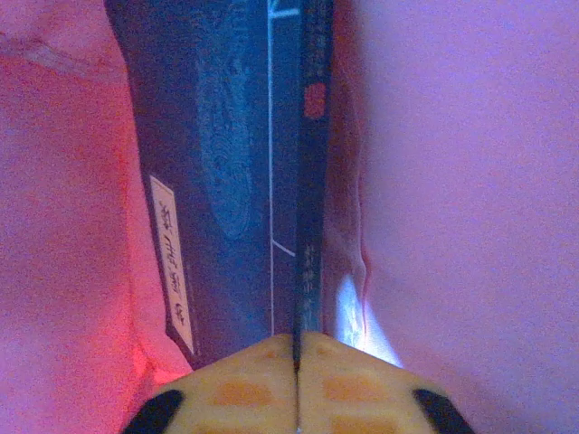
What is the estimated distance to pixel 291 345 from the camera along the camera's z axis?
8.1 cm

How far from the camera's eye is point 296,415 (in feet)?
0.186

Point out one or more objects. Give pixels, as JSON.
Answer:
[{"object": "dark blue book", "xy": [227, 182]}]

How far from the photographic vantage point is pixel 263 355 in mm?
76

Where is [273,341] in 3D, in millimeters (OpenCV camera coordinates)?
(-4, 28, 83)

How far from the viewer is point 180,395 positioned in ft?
0.201

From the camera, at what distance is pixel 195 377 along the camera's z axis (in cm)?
6.7

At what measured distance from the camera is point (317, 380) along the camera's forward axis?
2.60 inches

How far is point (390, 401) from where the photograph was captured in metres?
0.058

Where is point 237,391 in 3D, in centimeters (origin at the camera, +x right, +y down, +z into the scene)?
(-1.0, 3.2, 6.5)

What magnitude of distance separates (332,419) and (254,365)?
0.070 ft

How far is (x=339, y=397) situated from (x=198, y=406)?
0.024m

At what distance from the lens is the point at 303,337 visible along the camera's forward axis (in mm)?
84

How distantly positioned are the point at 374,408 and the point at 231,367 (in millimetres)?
29
